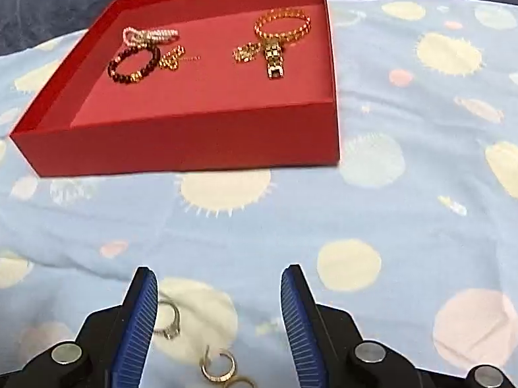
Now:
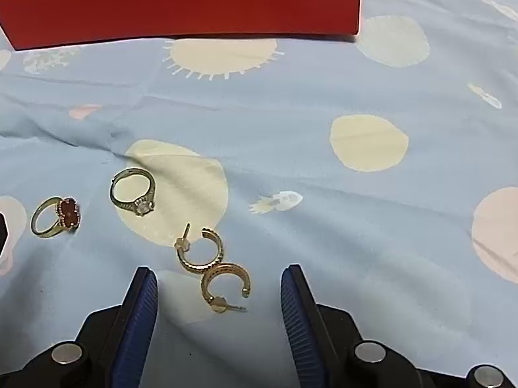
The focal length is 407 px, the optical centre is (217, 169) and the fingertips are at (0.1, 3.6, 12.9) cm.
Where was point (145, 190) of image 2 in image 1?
[172, 319]
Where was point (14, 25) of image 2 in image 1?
[36, 156]
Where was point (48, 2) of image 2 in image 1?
[67, 145]
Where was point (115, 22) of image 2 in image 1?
[129, 158]
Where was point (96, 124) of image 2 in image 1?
[126, 262]
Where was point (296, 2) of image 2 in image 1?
[285, 140]
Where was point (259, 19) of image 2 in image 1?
[255, 154]
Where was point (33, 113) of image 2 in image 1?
[69, 249]
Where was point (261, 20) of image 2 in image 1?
[256, 155]
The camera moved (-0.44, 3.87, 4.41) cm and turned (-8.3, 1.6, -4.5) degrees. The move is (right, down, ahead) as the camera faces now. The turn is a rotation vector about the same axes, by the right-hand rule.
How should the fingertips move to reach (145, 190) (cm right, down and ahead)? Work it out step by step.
Match in image 1: (172, 319)
Lens distortion: too large to triangulate
Depth by eye ≈ 17.1 cm
Right of the camera = (x - centre x) · depth / focal length = (145 - 217) · 17.1 / 407 = -3.0 cm
Down from the camera = (y - centre y) · depth / focal length = (190 - 169) · 17.1 / 407 = 0.9 cm
Offset = (right, down, depth) - fingertips = (-3.0, 0.9, 17.1) - (0.1, 3.6, 12.9) = (-3.1, -2.7, 4.2) cm
If I closed now, would that point be between the fingertips? no
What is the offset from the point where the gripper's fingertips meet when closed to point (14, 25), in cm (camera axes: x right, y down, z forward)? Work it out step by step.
Match in image 1: (36, 156)
Lens distortion: too large to triangulate
Depth by eye ≈ 24.7 cm
Right of the camera ≈ -14.3 cm
Down from the camera ≈ -10.2 cm
Offset = (right, down, depth) - fingertips = (-14.3, -10.2, 24.7) - (0.1, 3.6, 12.9) = (-14.4, -13.8, 11.8) cm
If I closed now, would that point be between the fingertips? no
